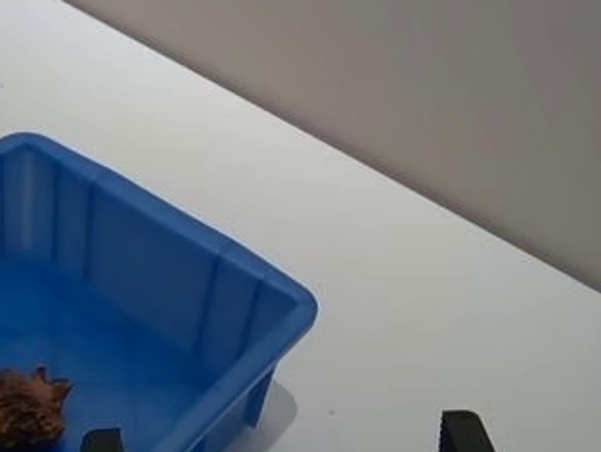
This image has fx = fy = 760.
Q: Depth of the spot at [443, 295] from the viewer? Round it. Spell it out.
A: forty-seven centimetres
Q: The spot at [257, 2] and the spot at [169, 359]: which of them is farther from the lens?
A: the spot at [257, 2]
Q: What's the 3D distance the spot at [489, 290] to the spot at [196, 253]? Round it. Spell it out.
A: twenty-two centimetres
